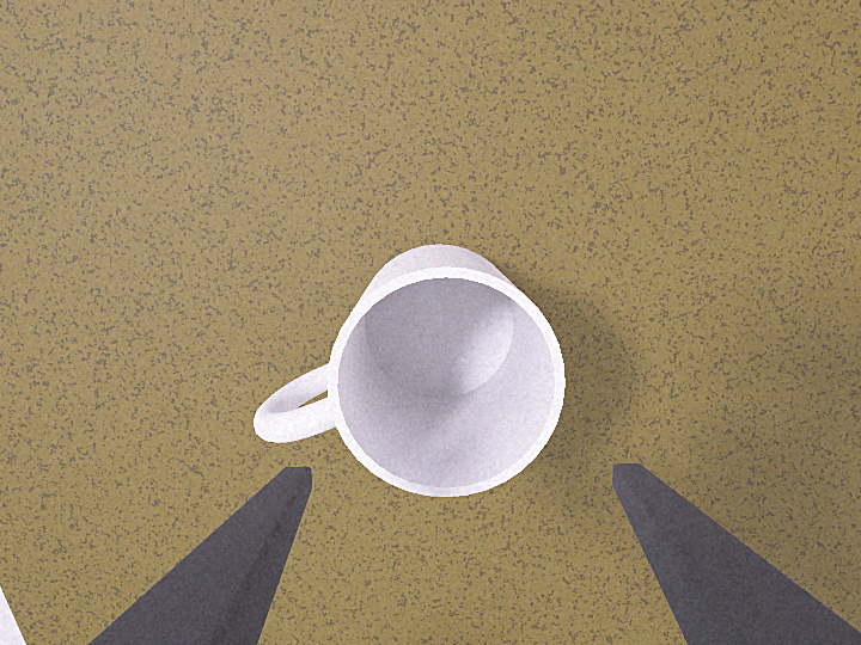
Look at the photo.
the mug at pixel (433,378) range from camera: 30.2 cm
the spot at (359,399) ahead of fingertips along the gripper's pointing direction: 7.4 cm
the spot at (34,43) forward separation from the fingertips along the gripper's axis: 14.4 cm
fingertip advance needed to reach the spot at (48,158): 14.2 cm
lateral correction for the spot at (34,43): left
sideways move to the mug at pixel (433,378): 0.8 cm left
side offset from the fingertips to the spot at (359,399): 3.3 cm left
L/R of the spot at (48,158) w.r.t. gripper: left
